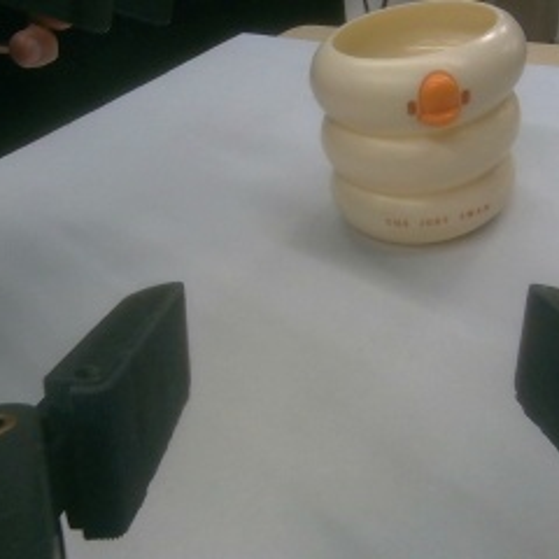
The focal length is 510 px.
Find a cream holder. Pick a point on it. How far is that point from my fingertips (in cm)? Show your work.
Where the fingertips would meet: at (346, 308), depth ≈ 11.2 cm
Cream holder: at (418, 64), depth ≈ 21.3 cm
Forward = object depth − fingertip depth = 21.3 − 11.2 = 10.1 cm
Right of the fingertips ≈ 3.8 cm
Down from the fingertips ≈ -9.7 cm
Total distance = √(forward² + right² + down²) = √(10.1² + 3.8² + (-9.7)²) = 14.5 cm
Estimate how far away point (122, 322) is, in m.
0.083
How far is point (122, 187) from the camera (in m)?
0.388
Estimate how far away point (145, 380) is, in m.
0.078
